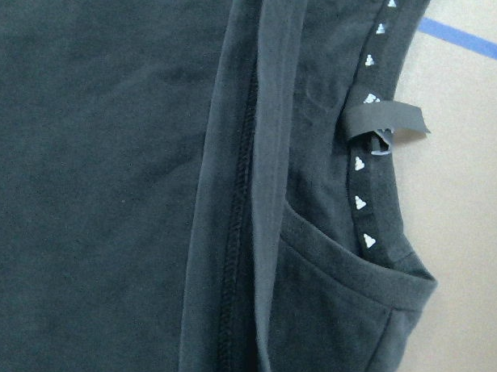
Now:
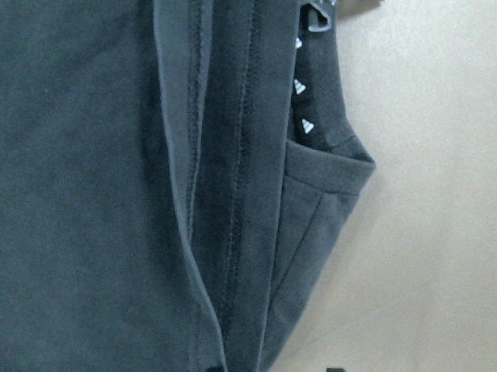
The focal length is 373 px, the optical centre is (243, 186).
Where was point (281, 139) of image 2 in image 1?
[350, 255]
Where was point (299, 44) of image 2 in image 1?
[362, 165]
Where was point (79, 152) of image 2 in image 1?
[152, 263]
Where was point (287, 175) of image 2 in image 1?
[355, 290]
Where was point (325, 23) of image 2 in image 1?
[386, 149]
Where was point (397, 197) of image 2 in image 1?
[452, 311]
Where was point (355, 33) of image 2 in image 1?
[406, 155]
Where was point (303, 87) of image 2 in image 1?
[363, 203]
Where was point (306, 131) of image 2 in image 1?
[368, 246]
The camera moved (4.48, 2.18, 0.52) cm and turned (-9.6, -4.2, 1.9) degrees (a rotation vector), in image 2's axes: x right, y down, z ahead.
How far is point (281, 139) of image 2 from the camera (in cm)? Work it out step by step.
Same point in image 1: (350, 255)
Lens distortion: small
Corrected for the turn = (350, 255) rotated by (9.6, 4.2, -1.9) degrees = (380, 189)
Shift in x = 380 - 281 = 99 px
Pixels from centre = 380 - 243 = 137 px
Depth = (focal length * move right - pixels from centre * move ahead) / shift = (373 * 4.48 - 137 * 0.52) / 99 = (1671.04 - 71.24) / 99 = 1599.8 / 99 = 16.2 cm
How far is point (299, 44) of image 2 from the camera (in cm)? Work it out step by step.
Same point in image 1: (362, 165)
Lens distortion: small
Corrected for the turn = (362, 165) rotated by (9.6, 4.2, -1.9) degrees = (395, 95)
Shift in x = 395 - 299 = 96 px
Pixels from centre = 395 - 243 = 152 px
Depth = (focal length * move right - pixels from centre * move ahead) / shift = (373 * 4.48 - 152 * 0.52) / 96 = (1671.04 - 79.04) / 96 = 1592 / 96 = 16.6 cm
